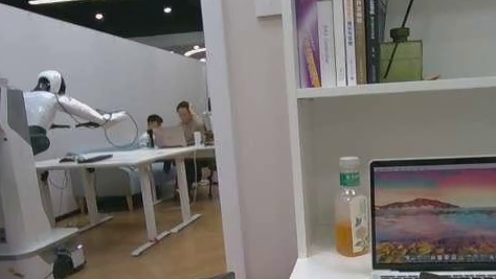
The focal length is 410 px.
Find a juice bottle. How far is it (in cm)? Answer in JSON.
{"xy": [351, 202], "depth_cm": 82.6}
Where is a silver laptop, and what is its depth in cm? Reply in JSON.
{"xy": [469, 217], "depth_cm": 69.8}
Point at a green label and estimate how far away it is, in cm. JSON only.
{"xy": [348, 178], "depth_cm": 83.3}
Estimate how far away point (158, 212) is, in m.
4.46
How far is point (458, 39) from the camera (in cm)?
96.1
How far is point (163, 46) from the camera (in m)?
6.06
